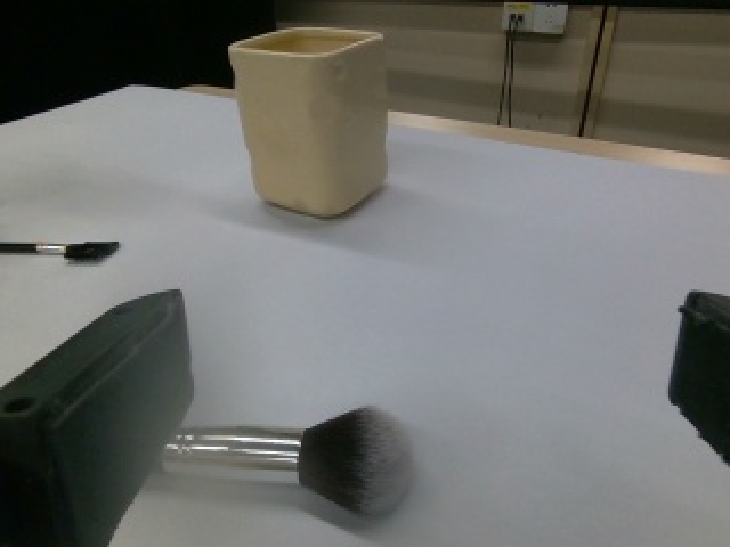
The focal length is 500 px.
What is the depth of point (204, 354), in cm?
23.8
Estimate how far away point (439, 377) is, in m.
0.221
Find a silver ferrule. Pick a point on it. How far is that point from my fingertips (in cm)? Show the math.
Where the fingertips would meet: at (423, 301), depth ≈ 11.2 cm
Silver ferrule: at (236, 447), depth ≈ 17.9 cm
Forward = object depth − fingertip depth = 17.9 − 11.2 = 6.7 cm
Right of the fingertips ≈ -6.3 cm
Down from the fingertips ≈ 5.7 cm
Straight-line distance = √(forward² + right² + down²) = √(6.7² + (-6.3)² + 5.7²) = 10.8 cm
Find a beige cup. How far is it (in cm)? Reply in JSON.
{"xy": [309, 71], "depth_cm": 28.2}
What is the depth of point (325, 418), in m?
0.205
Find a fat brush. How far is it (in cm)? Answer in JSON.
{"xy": [347, 456], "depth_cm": 16.4}
